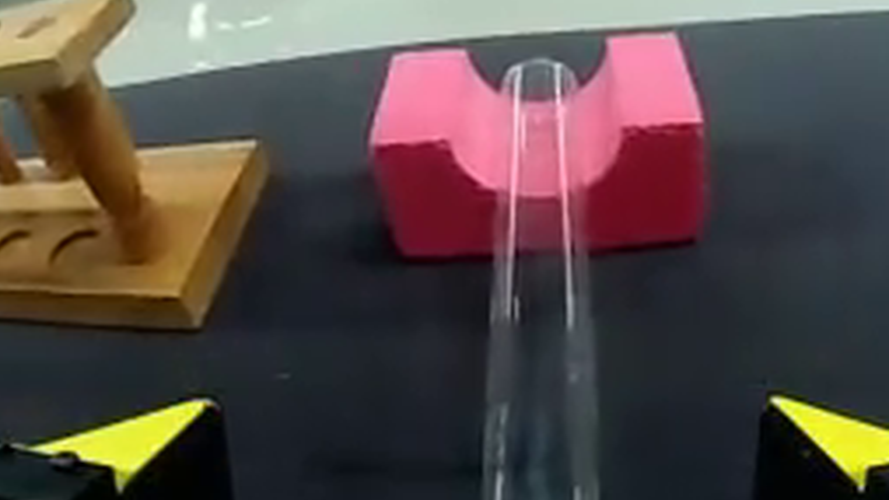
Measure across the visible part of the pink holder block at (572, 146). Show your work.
True size ≈ 8.0 cm
Opposite edges: (369, 163), (704, 136)
Apparent size = √((704 - 369)² + (163 - 136)²) = 336 px
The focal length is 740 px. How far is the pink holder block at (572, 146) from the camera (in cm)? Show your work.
Distance from the camera = focal length × true size / apparent size = 740 × 8.0 / 336 = 17.6 cm
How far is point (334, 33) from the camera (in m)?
2.18
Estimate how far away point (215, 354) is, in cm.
17.2
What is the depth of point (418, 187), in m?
0.18
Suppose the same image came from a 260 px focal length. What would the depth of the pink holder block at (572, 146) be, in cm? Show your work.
Distance from the camera = focal length × true size / apparent size = 260 × 8.0 / 336 = 6.2 cm
